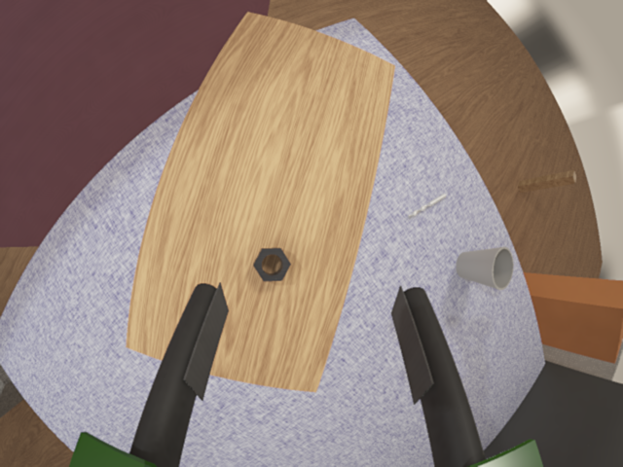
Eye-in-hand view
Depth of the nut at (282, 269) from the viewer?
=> 292 millimetres
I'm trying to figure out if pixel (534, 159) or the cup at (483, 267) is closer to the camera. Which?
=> The cup at (483, 267)
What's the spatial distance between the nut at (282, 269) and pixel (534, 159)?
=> 2797 millimetres
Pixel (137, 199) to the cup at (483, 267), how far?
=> 490 millimetres
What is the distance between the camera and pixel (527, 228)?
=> 1647 millimetres
